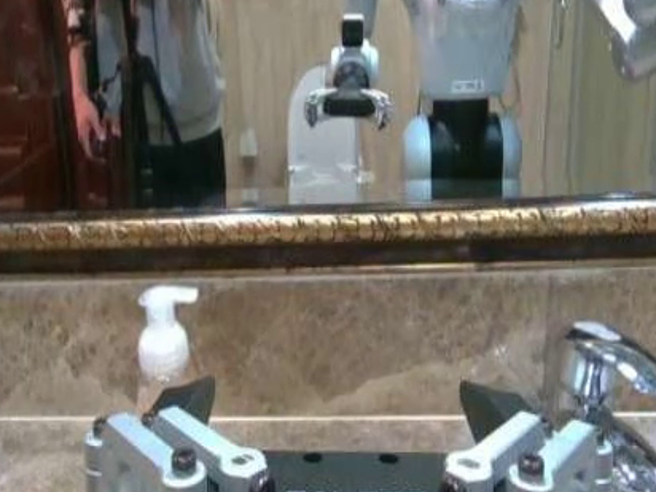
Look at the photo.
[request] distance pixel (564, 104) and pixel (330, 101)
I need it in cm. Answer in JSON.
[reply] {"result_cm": 221.9}
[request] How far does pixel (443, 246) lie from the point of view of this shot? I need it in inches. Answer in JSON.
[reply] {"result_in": 20.0}
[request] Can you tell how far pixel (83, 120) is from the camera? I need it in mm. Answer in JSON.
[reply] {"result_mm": 1434}
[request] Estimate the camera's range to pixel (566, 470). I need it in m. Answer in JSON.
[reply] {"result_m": 0.130}
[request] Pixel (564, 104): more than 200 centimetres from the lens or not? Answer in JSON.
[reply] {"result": true}
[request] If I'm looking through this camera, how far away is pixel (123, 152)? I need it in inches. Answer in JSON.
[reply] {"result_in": 59.5}
